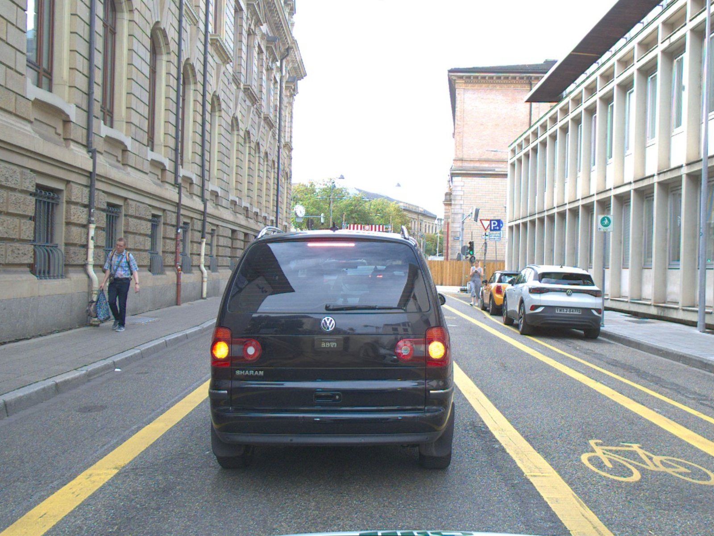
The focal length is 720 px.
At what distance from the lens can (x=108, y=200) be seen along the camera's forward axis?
642 inches

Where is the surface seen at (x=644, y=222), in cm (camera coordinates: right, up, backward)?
(931, 139, -2309)

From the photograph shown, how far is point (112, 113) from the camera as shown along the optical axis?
17.6m

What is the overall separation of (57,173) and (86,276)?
2249 mm

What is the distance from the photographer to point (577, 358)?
12509 millimetres

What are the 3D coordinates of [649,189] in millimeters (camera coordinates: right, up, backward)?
(9345, 2388, -22712)

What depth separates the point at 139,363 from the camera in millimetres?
11411

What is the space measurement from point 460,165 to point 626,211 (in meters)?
40.1

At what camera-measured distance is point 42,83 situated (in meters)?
13.7

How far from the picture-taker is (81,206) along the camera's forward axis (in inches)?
578

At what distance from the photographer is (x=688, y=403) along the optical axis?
863 cm

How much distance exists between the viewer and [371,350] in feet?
15.6

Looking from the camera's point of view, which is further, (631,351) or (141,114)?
(141,114)

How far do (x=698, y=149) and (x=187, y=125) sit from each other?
1608 centimetres

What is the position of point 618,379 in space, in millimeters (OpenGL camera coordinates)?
(3765, -1535, -10278)

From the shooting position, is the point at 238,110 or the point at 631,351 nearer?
the point at 631,351

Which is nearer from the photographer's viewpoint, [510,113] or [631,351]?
[631,351]

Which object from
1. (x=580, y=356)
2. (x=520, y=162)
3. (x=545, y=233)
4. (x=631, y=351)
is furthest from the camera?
(x=520, y=162)

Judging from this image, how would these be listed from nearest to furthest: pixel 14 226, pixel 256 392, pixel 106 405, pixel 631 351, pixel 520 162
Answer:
pixel 256 392 < pixel 106 405 < pixel 14 226 < pixel 631 351 < pixel 520 162

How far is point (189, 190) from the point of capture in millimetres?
24488

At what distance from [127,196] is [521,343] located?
32.3 feet

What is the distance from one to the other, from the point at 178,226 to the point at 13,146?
10615 mm

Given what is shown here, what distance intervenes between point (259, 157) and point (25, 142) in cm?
2816
